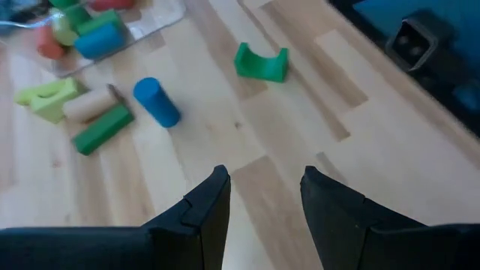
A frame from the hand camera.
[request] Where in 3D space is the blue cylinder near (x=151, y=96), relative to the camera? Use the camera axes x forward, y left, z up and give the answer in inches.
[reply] (9.5, 3.6, 1.6)
